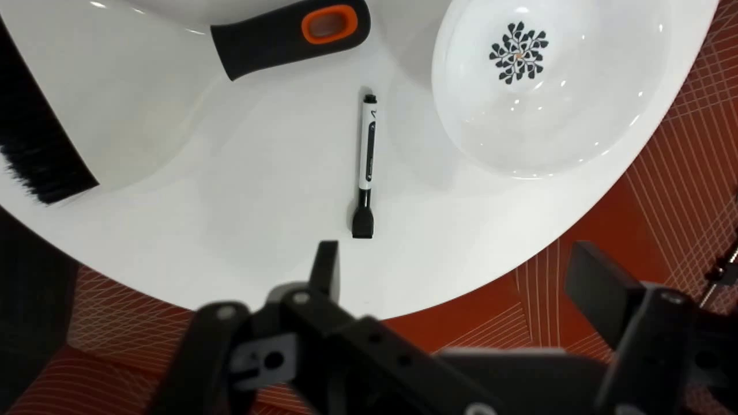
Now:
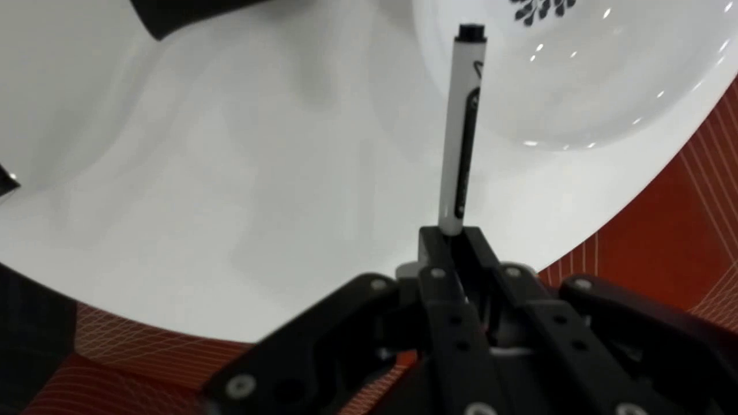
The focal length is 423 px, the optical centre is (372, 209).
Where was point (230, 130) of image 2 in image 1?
[272, 150]
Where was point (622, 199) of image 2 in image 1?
[574, 218]
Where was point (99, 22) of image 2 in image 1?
[189, 66]
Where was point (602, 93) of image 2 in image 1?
[560, 138]
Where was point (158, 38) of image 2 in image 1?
[231, 79]
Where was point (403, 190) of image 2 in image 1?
[406, 203]
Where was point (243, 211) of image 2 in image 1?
[274, 215]
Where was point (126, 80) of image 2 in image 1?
[201, 109]
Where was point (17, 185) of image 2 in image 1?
[97, 184]
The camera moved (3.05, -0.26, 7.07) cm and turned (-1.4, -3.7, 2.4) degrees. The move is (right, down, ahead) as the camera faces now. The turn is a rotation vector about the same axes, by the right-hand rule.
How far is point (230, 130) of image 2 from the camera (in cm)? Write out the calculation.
In image 1: (272, 150)
Lens distortion: small
Corrected for the turn = (272, 150) rotated by (1.4, 3.7, -2.4) degrees = (298, 144)
Shift in x = 298 - 230 = 68 px
Pixels from centre = 298 - 372 = -74 px
Depth = (focal length * move right - pixels from centre * move ahead) / shift = (423 * 3.05 - (-74) * 7.07) / 68 = (1290.15 - (-523.18)) / 68 = 1813.33 / 68 = 26.7 cm
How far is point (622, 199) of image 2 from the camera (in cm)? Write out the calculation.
In image 1: (574, 218)
Lens distortion: small
Corrected for the turn = (574, 218) rotated by (1.4, 3.7, -2.4) degrees = (609, 198)
Shift in x = 609 - 622 = -13 px
Pixels from centre = 609 - 372 = 237 px
Depth = (focal length * move right - pixels from centre * move ahead) / shift = (423 * 3.05 - 237 * 7.07) / (-13) = (1290.15 - 1675.59) / (-13) = -385.44 / (-13) = 29.6 cm
